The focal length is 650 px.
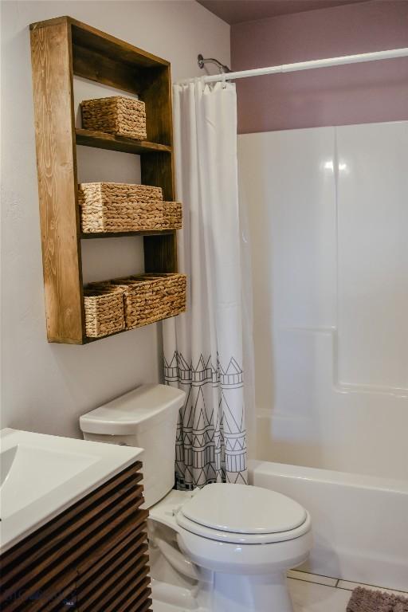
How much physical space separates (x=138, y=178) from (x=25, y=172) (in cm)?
68

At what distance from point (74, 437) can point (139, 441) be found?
0.70 feet

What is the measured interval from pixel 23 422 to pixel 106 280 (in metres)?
0.62

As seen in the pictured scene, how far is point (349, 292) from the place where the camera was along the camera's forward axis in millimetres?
3172

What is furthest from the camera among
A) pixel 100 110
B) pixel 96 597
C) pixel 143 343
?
pixel 143 343

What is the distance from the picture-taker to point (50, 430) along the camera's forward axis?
2014 mm

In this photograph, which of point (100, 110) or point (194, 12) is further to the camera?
point (194, 12)

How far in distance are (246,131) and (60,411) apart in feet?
6.40

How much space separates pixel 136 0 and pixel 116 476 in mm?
1770

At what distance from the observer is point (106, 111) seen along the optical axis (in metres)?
2.08

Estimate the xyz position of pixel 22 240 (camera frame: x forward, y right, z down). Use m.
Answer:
(1.88, -0.53, -0.19)

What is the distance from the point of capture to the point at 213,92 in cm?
254

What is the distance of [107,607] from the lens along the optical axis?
62.2 inches

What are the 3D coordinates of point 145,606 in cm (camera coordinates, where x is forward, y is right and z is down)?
(175, -16, 81)

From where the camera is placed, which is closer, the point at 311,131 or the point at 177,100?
the point at 177,100

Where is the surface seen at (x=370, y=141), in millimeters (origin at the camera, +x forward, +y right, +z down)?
(3076, 796, -785)

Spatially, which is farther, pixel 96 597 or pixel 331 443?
pixel 331 443

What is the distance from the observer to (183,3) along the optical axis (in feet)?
9.20

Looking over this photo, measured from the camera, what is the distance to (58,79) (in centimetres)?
185

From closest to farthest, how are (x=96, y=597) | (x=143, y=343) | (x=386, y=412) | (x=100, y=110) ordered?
(x=96, y=597) → (x=100, y=110) → (x=143, y=343) → (x=386, y=412)

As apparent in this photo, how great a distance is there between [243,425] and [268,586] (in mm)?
665

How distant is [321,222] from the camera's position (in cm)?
319

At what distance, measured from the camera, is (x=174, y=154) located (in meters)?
2.49
